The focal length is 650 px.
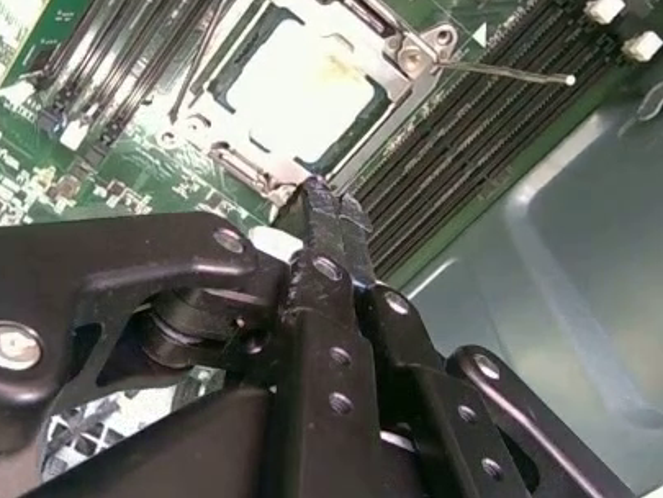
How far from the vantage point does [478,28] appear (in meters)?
0.236

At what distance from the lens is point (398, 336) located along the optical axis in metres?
0.117

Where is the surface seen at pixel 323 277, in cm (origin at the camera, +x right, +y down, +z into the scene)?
(-0.2, 0.5, 12.2)

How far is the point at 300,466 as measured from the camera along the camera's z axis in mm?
69

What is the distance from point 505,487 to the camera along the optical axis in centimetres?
8.3

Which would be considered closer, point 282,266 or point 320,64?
point 282,266

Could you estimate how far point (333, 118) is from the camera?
24.2cm

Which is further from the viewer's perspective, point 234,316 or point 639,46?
point 639,46

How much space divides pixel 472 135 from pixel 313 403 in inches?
7.53

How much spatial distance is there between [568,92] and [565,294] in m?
0.081

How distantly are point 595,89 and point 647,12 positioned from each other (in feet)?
0.097

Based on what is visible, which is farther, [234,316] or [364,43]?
[364,43]

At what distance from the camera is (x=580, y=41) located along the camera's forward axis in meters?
0.237

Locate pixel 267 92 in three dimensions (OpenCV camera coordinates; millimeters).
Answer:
(-23, -57, 236)

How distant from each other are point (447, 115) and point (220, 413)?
0.192 meters

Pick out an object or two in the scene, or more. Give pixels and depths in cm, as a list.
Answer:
- thin metal lever [508,72]: 23.5 cm

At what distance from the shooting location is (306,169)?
25.3cm

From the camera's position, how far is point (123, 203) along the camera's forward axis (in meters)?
0.265
